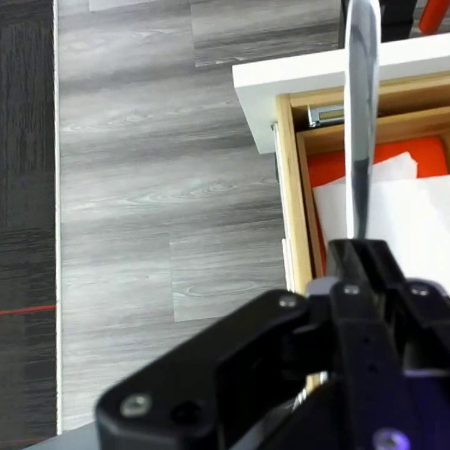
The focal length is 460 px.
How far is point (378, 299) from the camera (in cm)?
14.1
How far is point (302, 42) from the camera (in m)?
1.26
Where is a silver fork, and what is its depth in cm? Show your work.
Position in the image: (361, 119)
Edges: (344, 119), (376, 119)
Size in the image = 376 - 344 = 32 px
True size ~ 1.2 cm
Depth = focal length * true size / size in the image = 460 * 1.2 / 32 = 17.2 cm
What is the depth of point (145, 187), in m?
1.22
